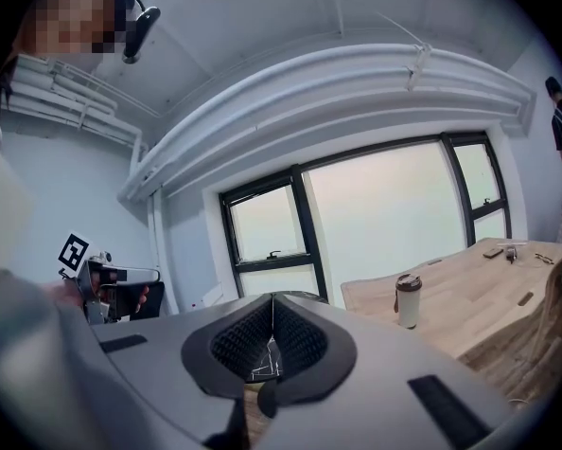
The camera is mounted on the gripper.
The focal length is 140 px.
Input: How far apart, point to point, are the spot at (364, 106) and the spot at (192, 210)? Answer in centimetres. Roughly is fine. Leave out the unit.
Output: 189
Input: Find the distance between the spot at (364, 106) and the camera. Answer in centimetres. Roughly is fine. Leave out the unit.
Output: 87
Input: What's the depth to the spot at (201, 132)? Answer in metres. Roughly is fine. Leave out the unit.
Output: 0.82
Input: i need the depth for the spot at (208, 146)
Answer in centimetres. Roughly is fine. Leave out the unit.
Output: 99
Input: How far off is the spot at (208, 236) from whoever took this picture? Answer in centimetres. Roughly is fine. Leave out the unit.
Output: 130
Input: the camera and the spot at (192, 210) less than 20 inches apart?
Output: No.
